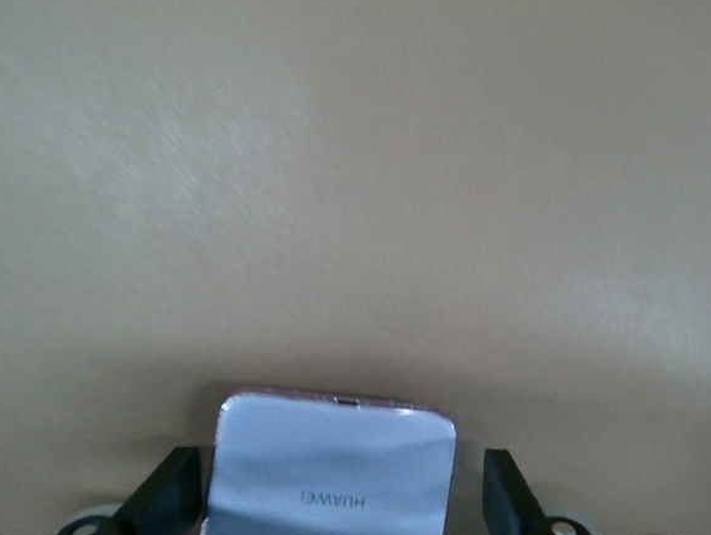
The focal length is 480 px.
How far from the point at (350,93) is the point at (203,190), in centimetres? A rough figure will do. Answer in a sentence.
The distance from the point at (203,190) to the point at (350,93) is 6 cm.
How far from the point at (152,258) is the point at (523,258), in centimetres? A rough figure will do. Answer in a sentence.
The distance from the point at (523,258) to the point at (152,258) is 13 cm.
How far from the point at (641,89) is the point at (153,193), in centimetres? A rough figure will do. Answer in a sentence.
The distance from the point at (153,193) to the point at (641,89) is 18 cm.
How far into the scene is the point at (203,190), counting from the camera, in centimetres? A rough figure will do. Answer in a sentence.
Seen from the camera, the point at (203,190) lies at a depth of 16 cm.
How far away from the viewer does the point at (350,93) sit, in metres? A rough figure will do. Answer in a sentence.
The distance from the camera to the point at (350,93) is 0.16 m.
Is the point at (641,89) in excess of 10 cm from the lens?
Yes
